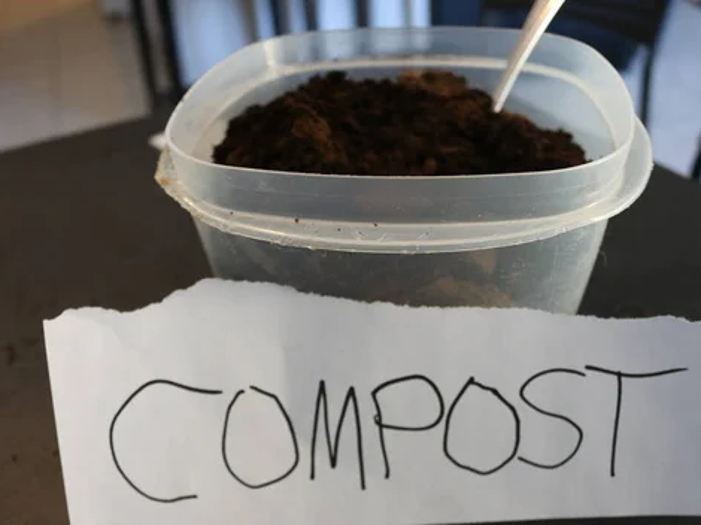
(1) Quick one: depth of the plastic container? Answer in cm. Round it.
Solution: 38
(2) From this vantage point, how far off is the white paper scrap? Answer in cm. Round it.
Solution: 39
(3) From this vantage point, how far off is the point at (527, 393)? Answer in cm. Round it.
Solution: 39
(4) Which is farther away in this picture, the point at (546, 82) or the point at (260, 381)?
Solution: point at (546, 82)
(5) I want to know how far the point at (21, 442) is from the camera. Answer in cm. Round it.
Solution: 43
(6) Please give distance of the white paper scrap at (373, 418) from the plastic container at (412, 212). Answer in cm. Round it.
Solution: 7
